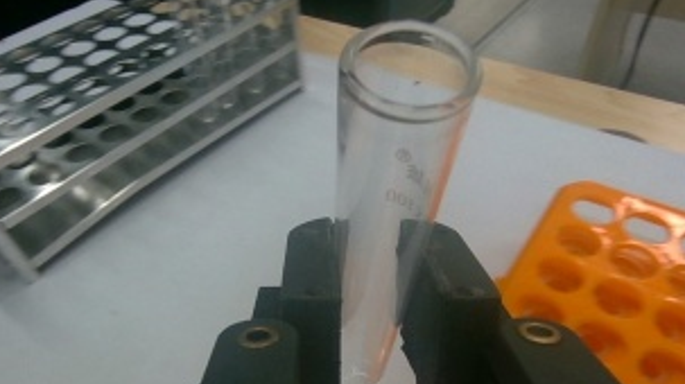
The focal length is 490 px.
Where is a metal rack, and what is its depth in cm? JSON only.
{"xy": [39, 136], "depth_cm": 24.1}
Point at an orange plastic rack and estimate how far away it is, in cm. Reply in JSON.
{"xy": [681, 294], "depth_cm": 18.8}
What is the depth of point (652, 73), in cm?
169.9
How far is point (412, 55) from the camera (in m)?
0.069
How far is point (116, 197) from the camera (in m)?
0.293
